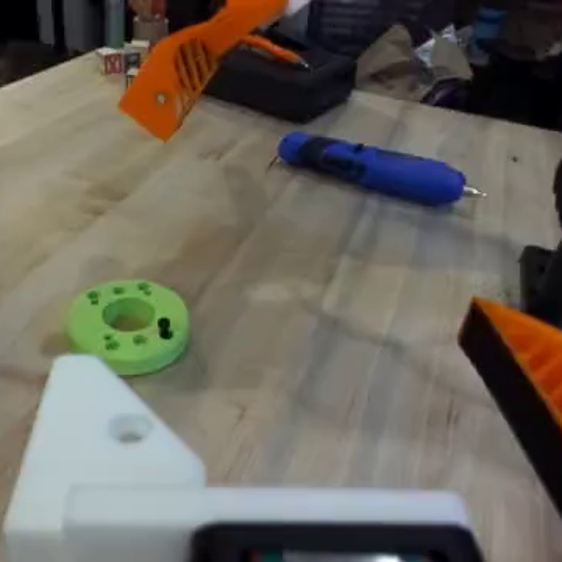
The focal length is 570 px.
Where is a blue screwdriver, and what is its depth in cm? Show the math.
Location: (406, 177)
Edges: (280, 145), (485, 196)
Size in pixels = sqrt((485 - 280)^2 + (196 - 145)^2) = 211 px
Physical size ≈ 24.2 cm
Distance = focal length * physical size / size in pixels = 570 * 24.2 / 211 = 65.4 cm
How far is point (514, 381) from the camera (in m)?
0.14
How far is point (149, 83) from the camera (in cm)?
34.9
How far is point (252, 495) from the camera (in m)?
0.09
